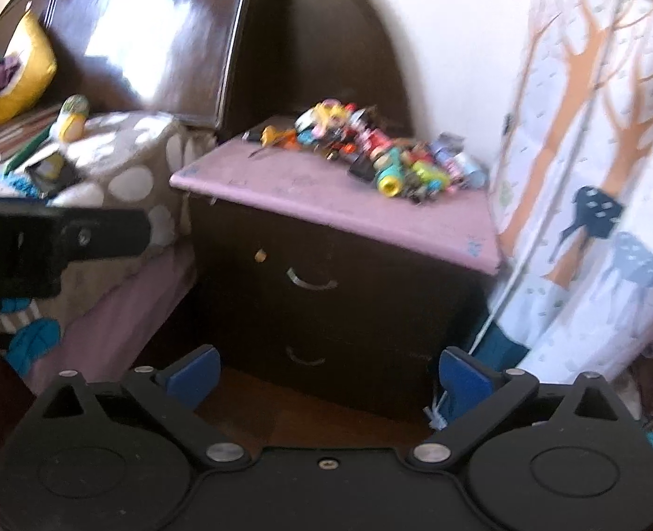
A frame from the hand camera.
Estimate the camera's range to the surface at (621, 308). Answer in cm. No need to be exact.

Looks like 24 cm.

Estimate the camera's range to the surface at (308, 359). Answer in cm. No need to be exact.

Looks like 64 cm.

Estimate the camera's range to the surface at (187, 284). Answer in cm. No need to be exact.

Looks like 63 cm.

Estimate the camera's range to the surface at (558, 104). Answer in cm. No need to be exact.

Looks like 30 cm.

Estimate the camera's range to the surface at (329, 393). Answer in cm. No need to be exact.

Looks like 69 cm.

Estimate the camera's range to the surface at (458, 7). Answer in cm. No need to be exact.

Looks like 50 cm.

